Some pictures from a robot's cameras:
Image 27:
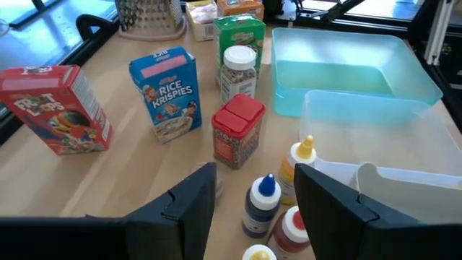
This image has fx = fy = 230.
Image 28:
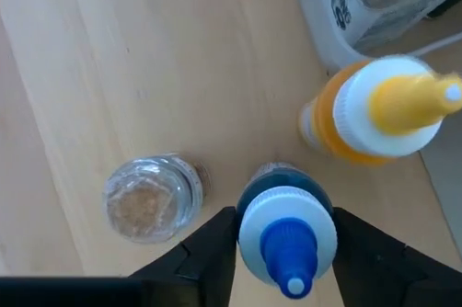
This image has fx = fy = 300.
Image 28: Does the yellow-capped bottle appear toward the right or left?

Right

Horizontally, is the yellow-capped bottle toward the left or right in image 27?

Right

